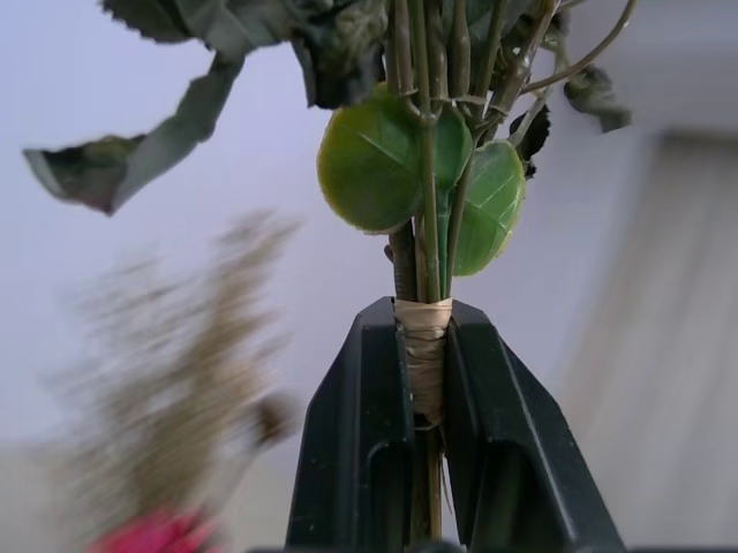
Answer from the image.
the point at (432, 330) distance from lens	8.1cm.
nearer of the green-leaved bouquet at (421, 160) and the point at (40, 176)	The green-leaved bouquet at (421, 160).
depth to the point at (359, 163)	8.3cm.
